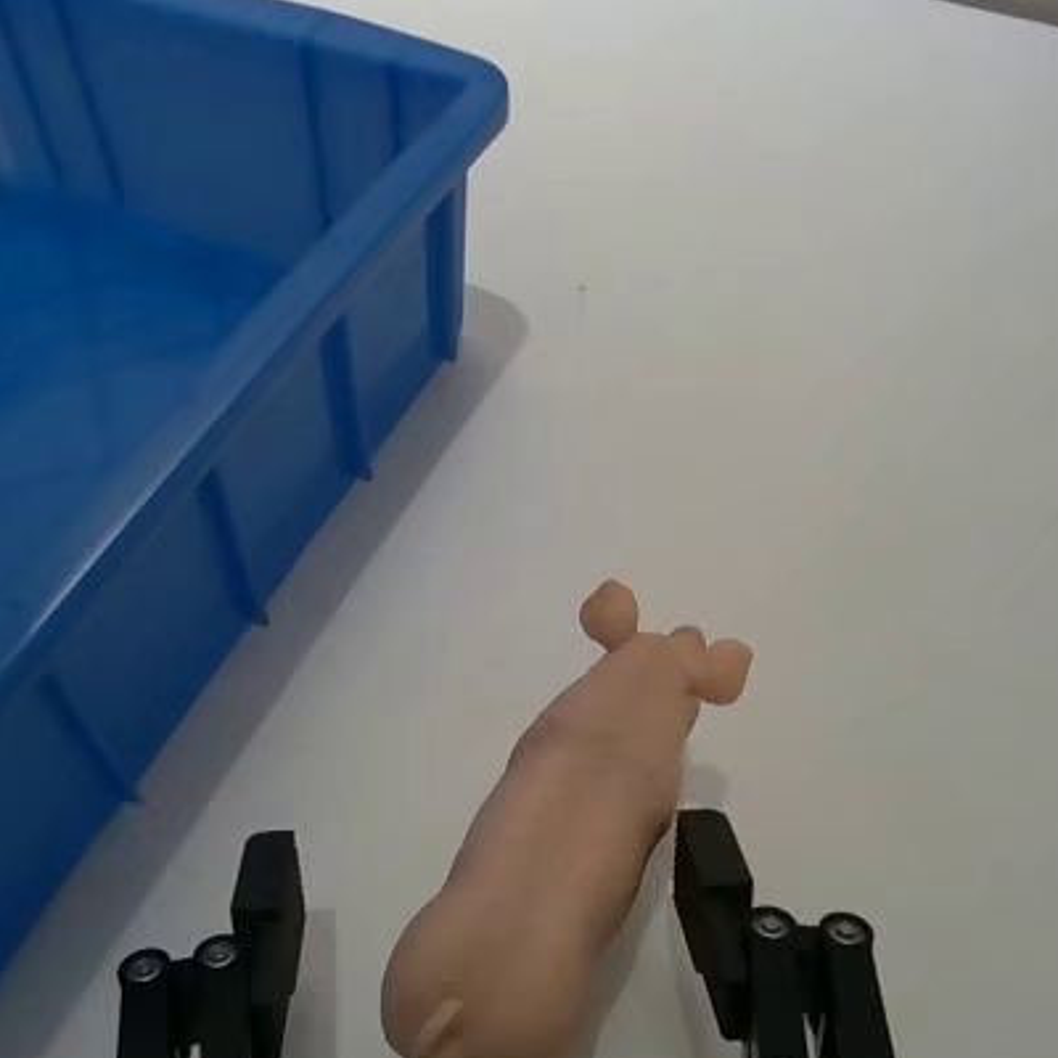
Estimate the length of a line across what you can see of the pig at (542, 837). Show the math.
True span ~ 2.7 cm
Edges: (481, 810), (642, 883)
Apparent span = sqrt((642 - 481)**2 + (883 - 810)**2) = 177 px
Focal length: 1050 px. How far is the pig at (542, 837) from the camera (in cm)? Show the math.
Distance from the camera = focal length * true span / apparent span = 1050 * 2.7 / 177 = 16.0 cm
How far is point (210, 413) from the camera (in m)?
0.17
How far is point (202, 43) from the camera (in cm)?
25.7
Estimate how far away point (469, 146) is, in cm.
22.2
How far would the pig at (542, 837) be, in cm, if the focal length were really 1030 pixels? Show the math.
Distance from the camera = focal length * true span / apparent span = 1030 * 2.7 / 177 = 15.7 cm
